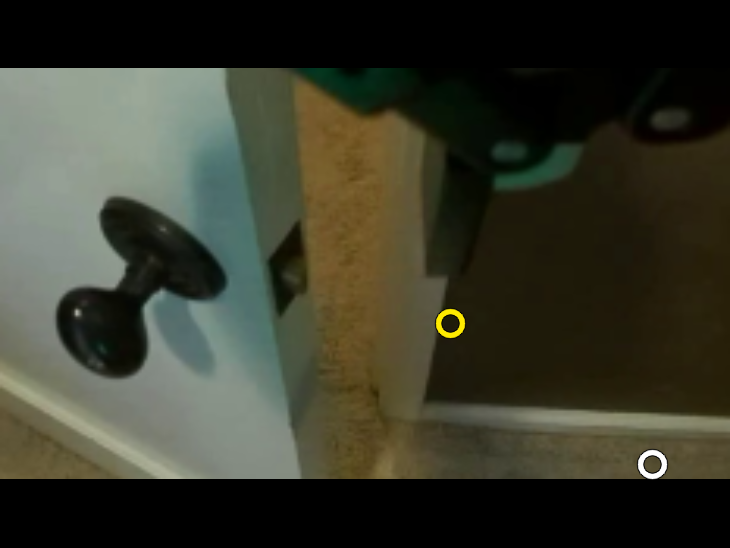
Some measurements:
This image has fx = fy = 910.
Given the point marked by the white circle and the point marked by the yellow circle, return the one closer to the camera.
the point marked by the yellow circle
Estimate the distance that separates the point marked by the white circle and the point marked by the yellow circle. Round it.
roughly 47 cm
